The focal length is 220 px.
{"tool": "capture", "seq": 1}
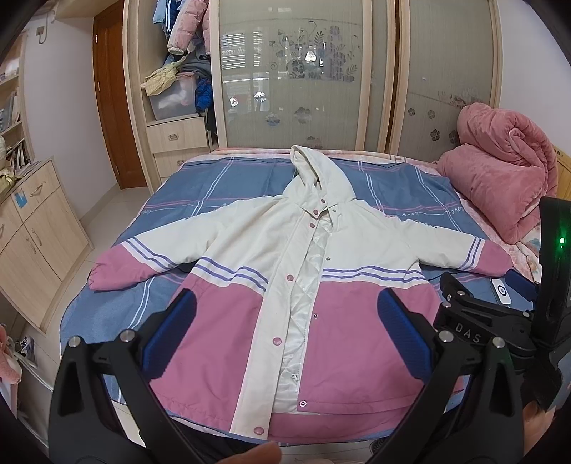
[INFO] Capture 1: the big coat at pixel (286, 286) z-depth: 44.7 centimetres
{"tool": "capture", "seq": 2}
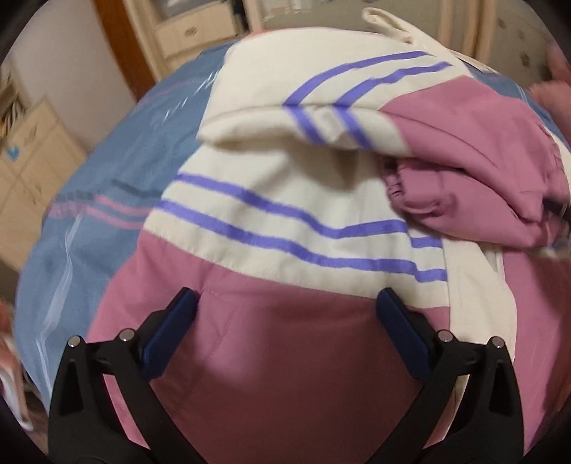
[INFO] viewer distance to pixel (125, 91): 130.9 centimetres
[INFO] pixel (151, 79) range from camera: 126.8 centimetres
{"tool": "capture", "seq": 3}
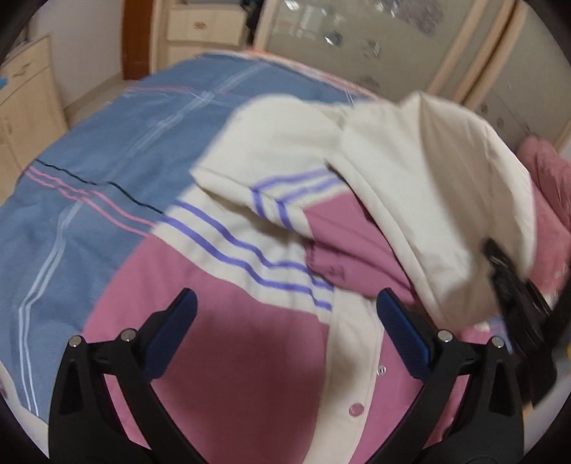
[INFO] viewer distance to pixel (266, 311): 17.2 centimetres
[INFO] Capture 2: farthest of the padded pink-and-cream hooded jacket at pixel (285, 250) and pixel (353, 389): the padded pink-and-cream hooded jacket at pixel (285, 250)
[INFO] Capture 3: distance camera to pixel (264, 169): 20.9 centimetres
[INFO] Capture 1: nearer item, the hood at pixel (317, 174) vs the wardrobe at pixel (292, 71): the hood
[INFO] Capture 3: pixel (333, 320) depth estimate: 19.7 centimetres
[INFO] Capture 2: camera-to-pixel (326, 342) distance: 9.2 centimetres
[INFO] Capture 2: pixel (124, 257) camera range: 13.2 centimetres
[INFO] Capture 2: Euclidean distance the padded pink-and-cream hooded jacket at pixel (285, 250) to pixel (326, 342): 5.1 centimetres
